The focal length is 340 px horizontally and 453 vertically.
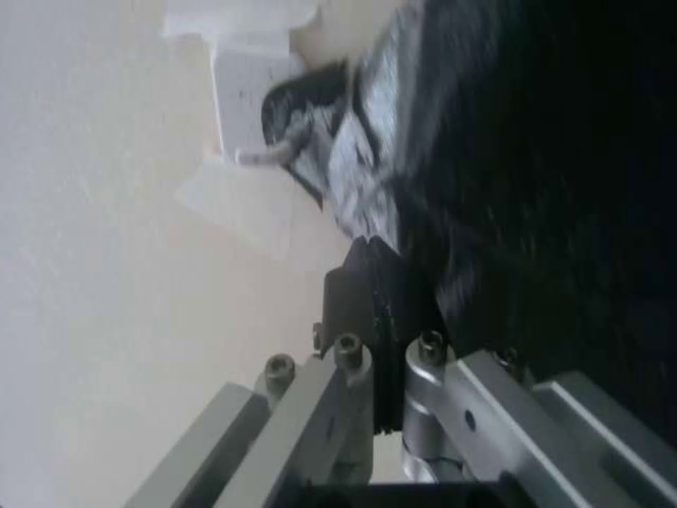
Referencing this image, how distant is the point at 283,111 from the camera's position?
6.72 inches

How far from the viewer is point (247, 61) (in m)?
0.17

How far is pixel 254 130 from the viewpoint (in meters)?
0.18

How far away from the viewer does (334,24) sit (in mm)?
156

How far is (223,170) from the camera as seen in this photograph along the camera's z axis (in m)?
0.22

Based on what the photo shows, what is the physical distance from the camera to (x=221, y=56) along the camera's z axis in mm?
171

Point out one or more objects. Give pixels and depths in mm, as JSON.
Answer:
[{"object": "hook", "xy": [247, 106], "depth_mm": 177}]
